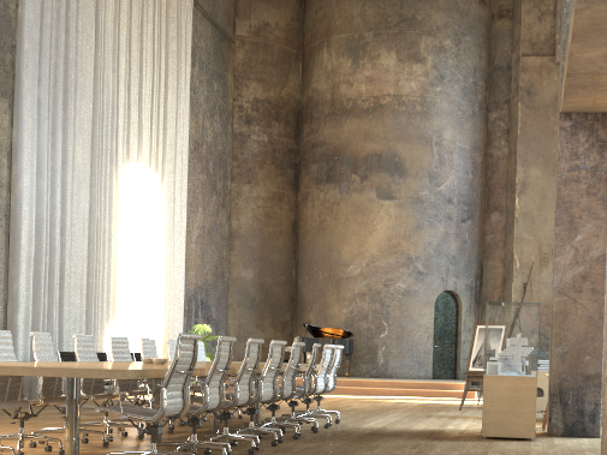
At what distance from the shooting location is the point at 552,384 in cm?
1234

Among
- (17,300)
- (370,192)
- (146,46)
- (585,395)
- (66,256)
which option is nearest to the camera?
(585,395)

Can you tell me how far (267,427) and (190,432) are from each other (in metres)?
1.42

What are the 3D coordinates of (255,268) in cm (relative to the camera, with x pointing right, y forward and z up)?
(-125, 2783, -109)

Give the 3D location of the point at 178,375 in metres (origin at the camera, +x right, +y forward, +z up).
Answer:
(-0.90, 7.56, -1.06)

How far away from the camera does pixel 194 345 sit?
25.4ft

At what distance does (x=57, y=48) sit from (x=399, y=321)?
11.9m

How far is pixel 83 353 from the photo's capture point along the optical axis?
10417mm

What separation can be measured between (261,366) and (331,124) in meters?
17.7

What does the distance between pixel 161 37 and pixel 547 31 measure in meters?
7.70

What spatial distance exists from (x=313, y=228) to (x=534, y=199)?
30.1ft

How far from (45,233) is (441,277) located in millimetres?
12460

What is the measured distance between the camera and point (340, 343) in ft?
82.3

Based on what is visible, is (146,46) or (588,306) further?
(146,46)

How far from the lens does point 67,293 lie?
17.7m

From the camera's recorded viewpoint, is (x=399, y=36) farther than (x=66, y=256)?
Yes

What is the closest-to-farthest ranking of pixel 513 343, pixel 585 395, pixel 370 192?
pixel 585 395 → pixel 513 343 → pixel 370 192

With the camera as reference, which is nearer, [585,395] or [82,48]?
[585,395]

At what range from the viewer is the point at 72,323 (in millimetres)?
17859

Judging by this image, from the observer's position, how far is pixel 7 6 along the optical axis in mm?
16378

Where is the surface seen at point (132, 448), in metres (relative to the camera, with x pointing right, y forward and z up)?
(-1.54, 9.42, -1.99)

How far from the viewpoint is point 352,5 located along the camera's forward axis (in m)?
27.6

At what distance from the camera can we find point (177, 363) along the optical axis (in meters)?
7.36
